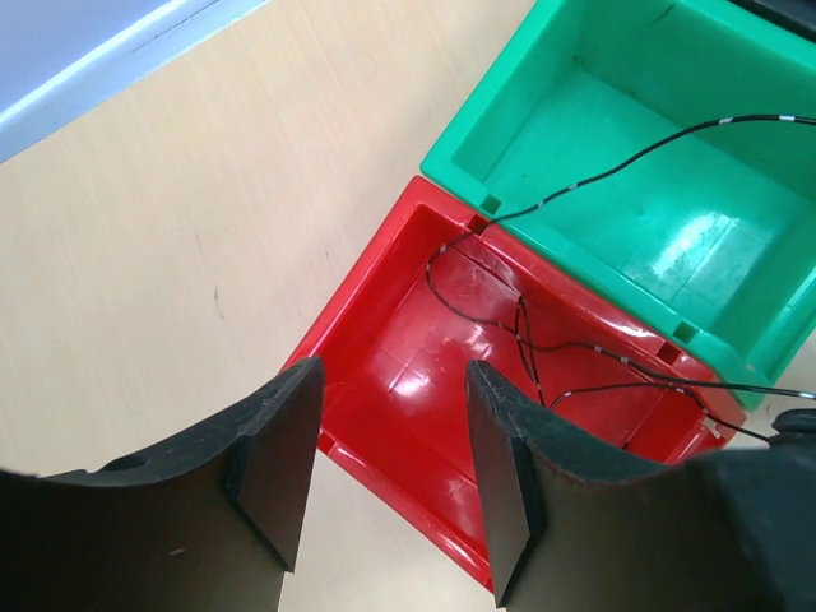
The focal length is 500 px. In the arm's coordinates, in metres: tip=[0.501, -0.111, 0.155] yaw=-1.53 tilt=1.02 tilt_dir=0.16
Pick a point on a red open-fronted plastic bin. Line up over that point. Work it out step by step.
Red open-fronted plastic bin: at (395, 351)
Going straight down, the gripper lands at: (448, 368)
Offset right in the picture: about -0.030 m
Offset up in the picture: about 0.010 m
Picture right, in the arm's axes = (cos(yaw), sin(yaw)) = (cos(-1.53), sin(-1.53)) = (0.041, -0.999)
Picture up, in the arm's axes = (-sin(yaw), cos(yaw)) = (0.999, 0.041)
Move = offset right * picture right + offset up * picture up = -0.030 * (0.041, -0.999) + 0.010 * (0.999, 0.041) = (0.009, 0.030) m
Target = tip + move = (0.501, -0.111) + (0.009, 0.030) = (0.510, -0.081) m
Distance to move = sqrt(0.009^2 + 0.030^2) = 0.031 m
Lined up before moving (within 0.02 m)? 0.031 >= 0.02, so no
